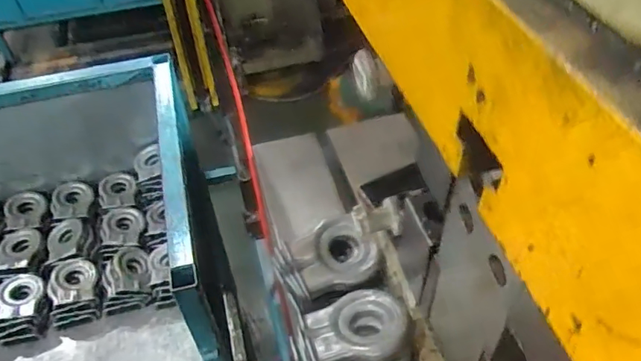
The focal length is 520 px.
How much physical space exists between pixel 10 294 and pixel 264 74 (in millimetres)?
1893

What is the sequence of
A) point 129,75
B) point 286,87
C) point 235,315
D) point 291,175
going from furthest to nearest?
1. point 286,87
2. point 235,315
3. point 129,75
4. point 291,175

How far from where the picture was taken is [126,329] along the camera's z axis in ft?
3.67

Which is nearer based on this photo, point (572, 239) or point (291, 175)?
point (572, 239)

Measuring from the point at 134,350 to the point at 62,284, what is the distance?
0.701ft

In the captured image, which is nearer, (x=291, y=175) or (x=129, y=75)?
(x=291, y=175)

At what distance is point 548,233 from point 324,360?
0.41 meters

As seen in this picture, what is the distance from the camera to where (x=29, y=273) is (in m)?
1.12

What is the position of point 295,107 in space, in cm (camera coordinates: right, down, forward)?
(-13.9, -40.9, 287.5)

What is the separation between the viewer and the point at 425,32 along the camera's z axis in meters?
0.27

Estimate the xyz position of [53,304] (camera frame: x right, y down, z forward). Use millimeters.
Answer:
(-554, 257, 1071)

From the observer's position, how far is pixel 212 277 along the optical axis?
1790 millimetres

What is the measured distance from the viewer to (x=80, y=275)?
112.5 cm

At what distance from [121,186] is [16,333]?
1.315 feet

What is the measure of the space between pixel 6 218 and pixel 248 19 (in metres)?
1.66

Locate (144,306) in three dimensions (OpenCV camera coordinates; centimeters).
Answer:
(-39.2, 28.0, 114.9)

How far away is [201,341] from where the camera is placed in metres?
0.88

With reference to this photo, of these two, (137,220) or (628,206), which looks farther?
(137,220)

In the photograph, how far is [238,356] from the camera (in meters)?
1.60

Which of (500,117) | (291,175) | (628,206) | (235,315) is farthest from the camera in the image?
(235,315)

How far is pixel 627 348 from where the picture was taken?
0.551ft

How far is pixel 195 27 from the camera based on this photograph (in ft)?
2.79

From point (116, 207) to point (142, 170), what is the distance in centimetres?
11.2
